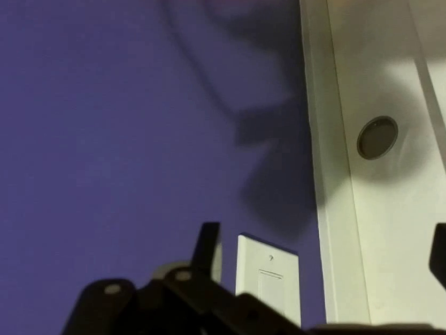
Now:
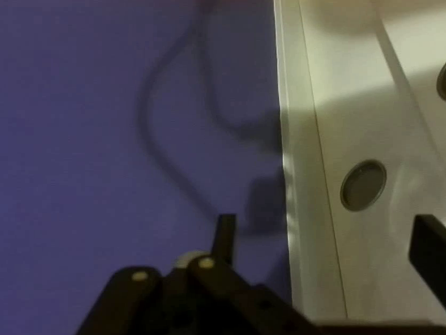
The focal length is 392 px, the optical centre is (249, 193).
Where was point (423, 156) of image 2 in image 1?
[429, 120]
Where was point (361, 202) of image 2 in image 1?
[374, 152]
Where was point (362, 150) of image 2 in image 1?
[377, 107]
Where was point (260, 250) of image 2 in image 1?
[294, 193]
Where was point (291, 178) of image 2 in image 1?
[317, 130]
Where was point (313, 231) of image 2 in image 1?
[334, 177]
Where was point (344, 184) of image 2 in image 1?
[361, 135]
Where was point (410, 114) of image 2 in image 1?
[422, 81]
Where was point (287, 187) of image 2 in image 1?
[313, 139]
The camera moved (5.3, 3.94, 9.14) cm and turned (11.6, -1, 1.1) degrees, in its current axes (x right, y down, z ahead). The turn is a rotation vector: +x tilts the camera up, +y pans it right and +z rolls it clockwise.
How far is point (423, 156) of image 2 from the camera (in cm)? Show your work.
Match in image 1: (429, 120)
Lens distortion: small
Corrected for the turn = (429, 120) rotated by (-11.6, 1, -1.1) degrees = (433, 196)
Shift in y = 196 - 156 = 40 px
Pixels from centre = 196 - 193 = 3 px
Depth = (focal length * move down - pixels from centre * move ahead) / shift = (392 * 3.94 - 3 * 9.14) / 40 = (1544.48 - 27.42) / 40 = 1517.06 / 40 = 37.9 cm
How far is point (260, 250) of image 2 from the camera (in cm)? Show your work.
Match in image 1: (294, 193)
Lens distortion: small
Corrected for the turn = (294, 193) rotated by (-11.6, 1, -1.1) degrees = (303, 273)
Shift in x = 303 - 260 = 43 px
Pixels from centre = 303 - 249 = 54 px
Depth = (focal length * move right - pixels from centre * move ahead) / shift = (392 * 5.3 - 54 * 9.14) / 43 = (2077.6 - 493.56) / 43 = 1584.04 / 43 = 36.8 cm
